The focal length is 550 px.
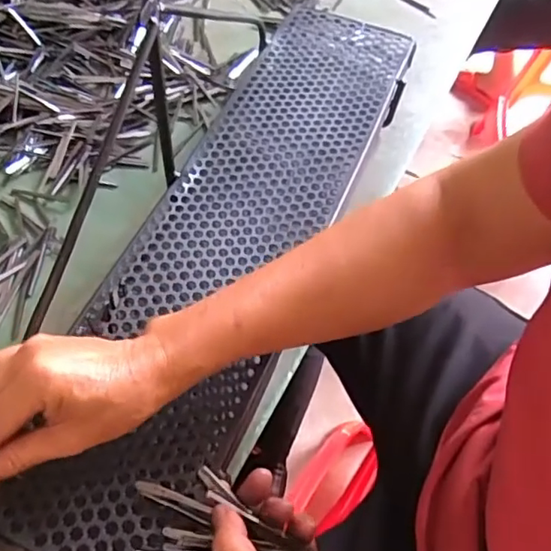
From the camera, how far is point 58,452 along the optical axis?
30.1 cm

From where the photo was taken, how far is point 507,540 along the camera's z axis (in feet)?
0.931

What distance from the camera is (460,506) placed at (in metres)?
0.381

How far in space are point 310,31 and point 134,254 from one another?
13.95 inches

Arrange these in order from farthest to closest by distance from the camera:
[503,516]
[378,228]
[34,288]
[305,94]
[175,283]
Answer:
[305,94] > [34,288] > [175,283] > [378,228] > [503,516]

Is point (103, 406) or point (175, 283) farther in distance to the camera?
point (175, 283)

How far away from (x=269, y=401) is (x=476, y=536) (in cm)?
17.2

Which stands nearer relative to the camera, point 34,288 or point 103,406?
point 103,406

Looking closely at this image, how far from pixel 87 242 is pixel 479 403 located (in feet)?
1.220

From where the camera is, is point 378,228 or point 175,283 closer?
point 378,228

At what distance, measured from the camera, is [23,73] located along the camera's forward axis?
0.618 meters

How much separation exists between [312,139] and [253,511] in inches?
13.36

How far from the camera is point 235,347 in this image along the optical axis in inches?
13.20

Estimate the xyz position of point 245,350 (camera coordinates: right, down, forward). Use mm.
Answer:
(-19, 46, 338)

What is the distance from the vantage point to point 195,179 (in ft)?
1.604

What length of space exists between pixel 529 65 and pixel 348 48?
3.339ft

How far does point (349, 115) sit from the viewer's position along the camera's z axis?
0.559m

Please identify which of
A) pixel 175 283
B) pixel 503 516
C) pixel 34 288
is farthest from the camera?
pixel 34 288

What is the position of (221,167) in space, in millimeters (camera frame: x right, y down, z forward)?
(-51, -99, 502)

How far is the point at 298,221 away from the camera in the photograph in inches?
18.87

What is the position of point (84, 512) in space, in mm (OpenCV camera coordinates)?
(-119, 147, 334)

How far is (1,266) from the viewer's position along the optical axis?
0.491 m

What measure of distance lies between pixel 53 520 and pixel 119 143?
39.2cm
